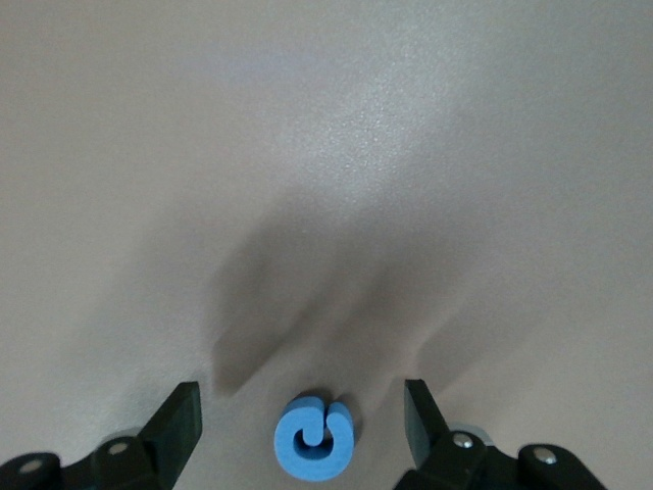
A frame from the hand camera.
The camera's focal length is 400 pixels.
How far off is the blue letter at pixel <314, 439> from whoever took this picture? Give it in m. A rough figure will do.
I'd say 0.16 m.
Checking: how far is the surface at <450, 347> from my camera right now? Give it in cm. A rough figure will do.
Estimated at 16 cm.
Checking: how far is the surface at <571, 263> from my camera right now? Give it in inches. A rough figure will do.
Roughly 6 in from the viewpoint.
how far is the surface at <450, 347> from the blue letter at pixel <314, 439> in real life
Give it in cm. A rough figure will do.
6 cm or so.
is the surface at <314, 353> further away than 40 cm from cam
No
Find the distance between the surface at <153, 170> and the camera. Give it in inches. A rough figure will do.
It's 6 in away.
